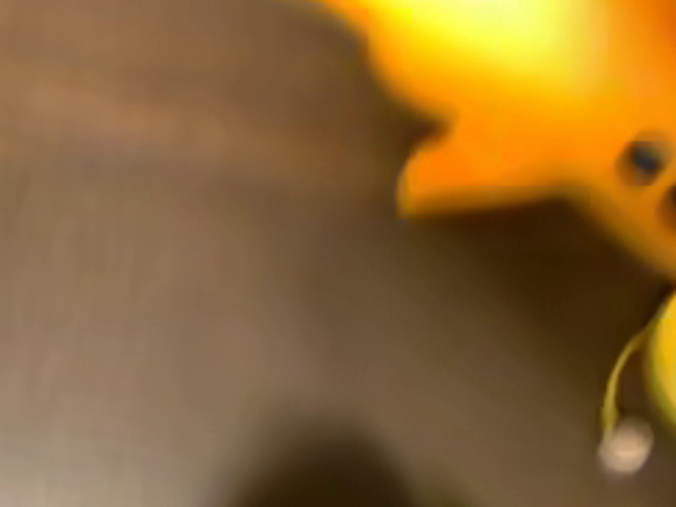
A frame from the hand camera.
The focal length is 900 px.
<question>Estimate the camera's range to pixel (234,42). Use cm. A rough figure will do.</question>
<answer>Pixel (234,42) sits about 27 cm away.</answer>
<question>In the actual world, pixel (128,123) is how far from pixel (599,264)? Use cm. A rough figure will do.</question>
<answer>It's about 14 cm.</answer>
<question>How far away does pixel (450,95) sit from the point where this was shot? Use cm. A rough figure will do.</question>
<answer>Its depth is about 24 cm.</answer>
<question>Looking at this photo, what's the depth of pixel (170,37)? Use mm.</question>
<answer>Its depth is about 269 mm.</answer>
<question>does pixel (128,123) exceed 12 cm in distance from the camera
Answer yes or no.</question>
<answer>Yes.</answer>
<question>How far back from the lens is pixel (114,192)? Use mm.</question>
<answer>Approximately 259 mm.</answer>
